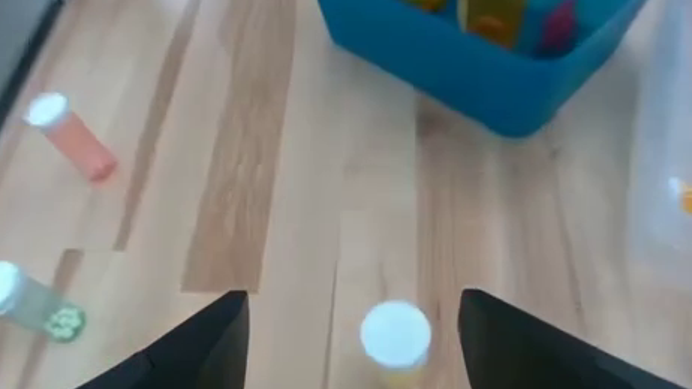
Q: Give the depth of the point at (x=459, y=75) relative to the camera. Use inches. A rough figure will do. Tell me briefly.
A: Roughly 12 inches from the viewpoint.
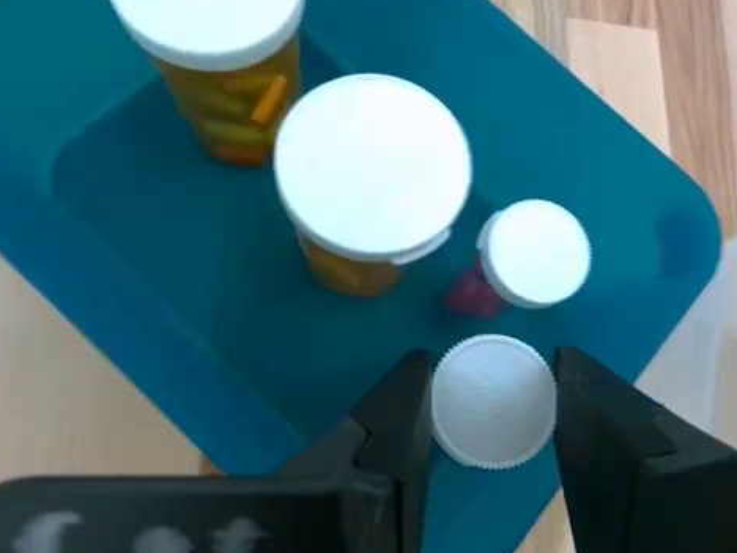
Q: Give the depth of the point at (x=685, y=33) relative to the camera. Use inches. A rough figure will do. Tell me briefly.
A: Roughly 9 inches from the viewpoint.
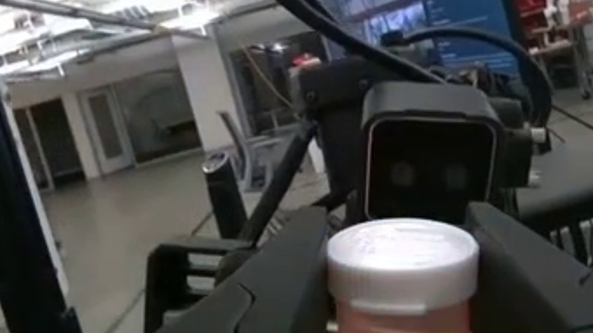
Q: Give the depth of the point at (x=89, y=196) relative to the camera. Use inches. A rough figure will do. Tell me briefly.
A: Roughly 207 inches from the viewpoint.
